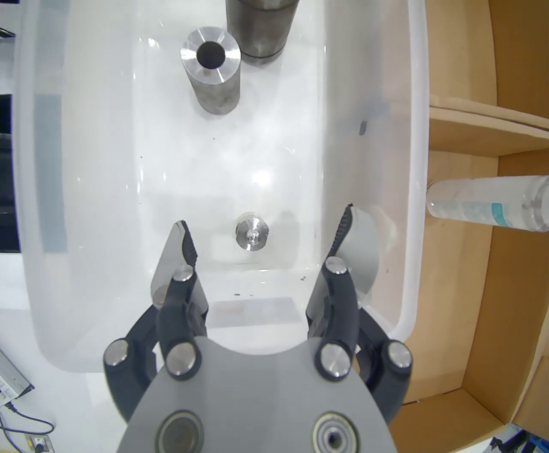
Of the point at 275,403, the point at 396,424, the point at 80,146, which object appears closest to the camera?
the point at 275,403

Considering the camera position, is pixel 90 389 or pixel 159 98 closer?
pixel 159 98

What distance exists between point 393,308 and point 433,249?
15.0cm

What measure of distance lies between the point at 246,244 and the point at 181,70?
0.158 m

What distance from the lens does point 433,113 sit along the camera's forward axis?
13.5cm

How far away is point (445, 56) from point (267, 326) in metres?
0.335

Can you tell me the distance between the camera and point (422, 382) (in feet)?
0.792

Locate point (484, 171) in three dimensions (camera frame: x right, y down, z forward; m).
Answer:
(0.244, -0.052, 0.216)

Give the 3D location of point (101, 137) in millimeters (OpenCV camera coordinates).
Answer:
(-139, -66, 161)

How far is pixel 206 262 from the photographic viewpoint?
19.0 cm

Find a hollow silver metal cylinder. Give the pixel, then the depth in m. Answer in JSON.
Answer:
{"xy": [209, 77], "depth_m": 0.127}

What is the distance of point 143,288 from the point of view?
18.6cm

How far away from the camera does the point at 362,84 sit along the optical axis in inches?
5.28

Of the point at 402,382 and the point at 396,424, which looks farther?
the point at 396,424

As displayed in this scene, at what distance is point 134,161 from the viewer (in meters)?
0.172

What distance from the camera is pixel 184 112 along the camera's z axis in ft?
0.568

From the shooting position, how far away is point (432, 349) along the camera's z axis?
0.775 feet

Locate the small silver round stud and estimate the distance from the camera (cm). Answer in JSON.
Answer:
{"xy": [251, 234], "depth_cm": 15.4}

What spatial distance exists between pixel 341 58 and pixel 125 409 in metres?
0.233
